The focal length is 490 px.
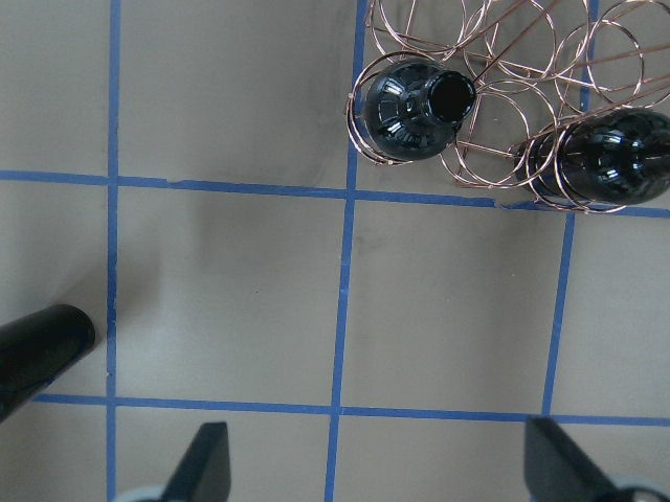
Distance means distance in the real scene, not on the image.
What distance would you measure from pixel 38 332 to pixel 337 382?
0.29 metres

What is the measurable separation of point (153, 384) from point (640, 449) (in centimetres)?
55.5

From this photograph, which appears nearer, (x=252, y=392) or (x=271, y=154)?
(x=271, y=154)

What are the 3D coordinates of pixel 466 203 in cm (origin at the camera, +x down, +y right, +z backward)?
(-5.0, 13.6, -51.2)

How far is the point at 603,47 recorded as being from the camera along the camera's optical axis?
0.50 metres

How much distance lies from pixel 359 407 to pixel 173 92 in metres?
0.39

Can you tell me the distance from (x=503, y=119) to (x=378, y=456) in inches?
15.34

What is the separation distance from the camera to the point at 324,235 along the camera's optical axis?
0.51 metres

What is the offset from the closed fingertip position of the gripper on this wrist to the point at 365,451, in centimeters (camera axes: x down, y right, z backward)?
(16.7, 2.0, -38.5)

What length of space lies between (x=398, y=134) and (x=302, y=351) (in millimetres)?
282

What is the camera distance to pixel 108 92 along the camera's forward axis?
485 mm

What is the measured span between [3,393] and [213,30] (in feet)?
1.21

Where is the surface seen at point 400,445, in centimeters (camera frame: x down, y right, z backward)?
(21.8, 7.1, -54.5)

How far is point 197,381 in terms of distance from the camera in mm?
528

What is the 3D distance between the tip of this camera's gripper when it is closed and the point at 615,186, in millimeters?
293

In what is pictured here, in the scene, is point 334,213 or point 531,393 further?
point 531,393

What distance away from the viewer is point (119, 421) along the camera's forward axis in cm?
53.1

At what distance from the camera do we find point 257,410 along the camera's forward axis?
53.5 centimetres

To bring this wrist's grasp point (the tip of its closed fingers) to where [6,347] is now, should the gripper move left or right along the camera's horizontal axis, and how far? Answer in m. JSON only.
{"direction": "left", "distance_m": 0.280}

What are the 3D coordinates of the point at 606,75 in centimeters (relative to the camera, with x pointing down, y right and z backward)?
(-18.1, 27.8, -50.0)

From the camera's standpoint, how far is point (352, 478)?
1.801 ft

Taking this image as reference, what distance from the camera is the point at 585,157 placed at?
0.37 meters

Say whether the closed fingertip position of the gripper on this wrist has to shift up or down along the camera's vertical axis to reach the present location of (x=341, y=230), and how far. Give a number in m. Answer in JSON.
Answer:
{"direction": "up", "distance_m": 0.079}

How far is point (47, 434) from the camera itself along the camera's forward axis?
53.1 cm

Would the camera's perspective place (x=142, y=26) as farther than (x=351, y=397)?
No
